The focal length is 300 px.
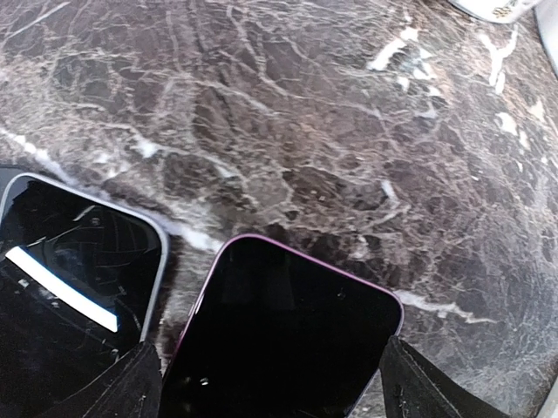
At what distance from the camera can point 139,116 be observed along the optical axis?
10.6 cm

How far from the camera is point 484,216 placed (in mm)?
111

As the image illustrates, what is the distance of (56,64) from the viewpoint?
0.105 meters

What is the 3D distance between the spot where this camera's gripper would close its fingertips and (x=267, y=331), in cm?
1.2

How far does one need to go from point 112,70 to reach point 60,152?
42 mm

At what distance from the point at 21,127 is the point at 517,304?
0.257 meters

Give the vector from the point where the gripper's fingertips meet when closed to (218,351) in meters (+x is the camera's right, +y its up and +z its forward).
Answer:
(-0.020, 0.000, 0.007)

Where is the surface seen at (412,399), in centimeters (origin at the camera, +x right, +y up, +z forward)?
(4.4, -5.9, 7.4)

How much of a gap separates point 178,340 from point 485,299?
0.134 metres

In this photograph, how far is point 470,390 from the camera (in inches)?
4.21

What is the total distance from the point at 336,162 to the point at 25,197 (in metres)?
0.131

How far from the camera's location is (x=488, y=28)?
11.7cm

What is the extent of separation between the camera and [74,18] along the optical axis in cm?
10.7

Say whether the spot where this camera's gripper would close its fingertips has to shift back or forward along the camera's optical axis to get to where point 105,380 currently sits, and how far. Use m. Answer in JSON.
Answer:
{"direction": "back", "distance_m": 0.029}

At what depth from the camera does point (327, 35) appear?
0.111 metres

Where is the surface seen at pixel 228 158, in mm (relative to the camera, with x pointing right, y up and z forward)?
(-15, 19, 107)

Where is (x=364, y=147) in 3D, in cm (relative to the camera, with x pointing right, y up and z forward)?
(3.6, 2.4, 11.0)

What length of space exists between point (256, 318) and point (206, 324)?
0.019 m

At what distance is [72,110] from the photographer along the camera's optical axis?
0.344ft

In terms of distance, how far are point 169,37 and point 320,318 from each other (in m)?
0.128

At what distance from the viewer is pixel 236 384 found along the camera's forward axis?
10.0 centimetres

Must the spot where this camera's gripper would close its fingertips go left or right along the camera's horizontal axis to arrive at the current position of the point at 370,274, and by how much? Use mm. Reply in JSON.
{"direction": "right", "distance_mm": 37}
